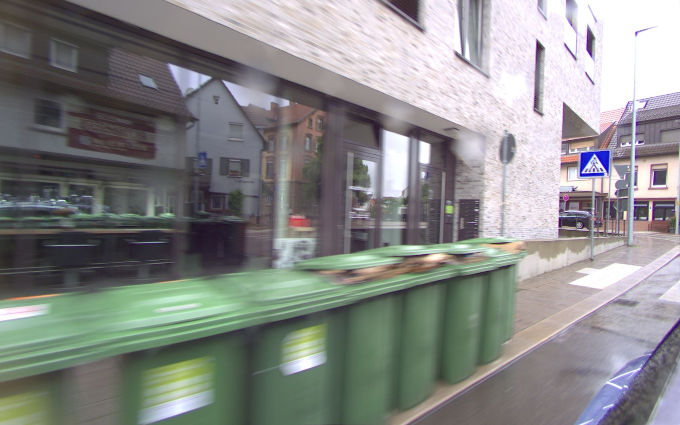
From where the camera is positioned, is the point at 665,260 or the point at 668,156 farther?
the point at 668,156

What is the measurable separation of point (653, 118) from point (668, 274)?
31.5 metres

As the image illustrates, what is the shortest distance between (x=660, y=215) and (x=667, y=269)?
93.7 ft

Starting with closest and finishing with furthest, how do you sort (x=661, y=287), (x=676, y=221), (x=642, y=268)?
(x=661, y=287) → (x=642, y=268) → (x=676, y=221)

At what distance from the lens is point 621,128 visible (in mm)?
34117

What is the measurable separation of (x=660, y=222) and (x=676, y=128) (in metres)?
7.68

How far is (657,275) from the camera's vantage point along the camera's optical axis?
7.44m

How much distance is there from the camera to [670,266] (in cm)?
910

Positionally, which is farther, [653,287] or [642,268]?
[642,268]

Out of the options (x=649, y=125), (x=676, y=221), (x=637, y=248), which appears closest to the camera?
(x=637, y=248)

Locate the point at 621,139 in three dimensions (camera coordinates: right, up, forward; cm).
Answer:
(2700, 630, 3322)

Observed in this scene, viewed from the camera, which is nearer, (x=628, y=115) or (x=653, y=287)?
(x=653, y=287)

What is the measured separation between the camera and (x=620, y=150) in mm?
33083

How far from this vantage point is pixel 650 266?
8.29 metres

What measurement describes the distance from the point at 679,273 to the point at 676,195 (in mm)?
28390

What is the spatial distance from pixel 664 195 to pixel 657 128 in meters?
5.86

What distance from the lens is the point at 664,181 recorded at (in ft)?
108

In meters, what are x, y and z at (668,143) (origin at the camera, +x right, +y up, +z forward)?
(27.98, 5.27, 29.50)

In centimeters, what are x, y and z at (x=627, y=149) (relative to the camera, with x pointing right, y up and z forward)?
(2709, 522, 3259)

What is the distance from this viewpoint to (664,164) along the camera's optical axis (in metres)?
29.6

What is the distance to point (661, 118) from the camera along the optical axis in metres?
30.3

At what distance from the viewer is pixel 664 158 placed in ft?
96.8

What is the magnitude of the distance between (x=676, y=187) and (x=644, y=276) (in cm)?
2993
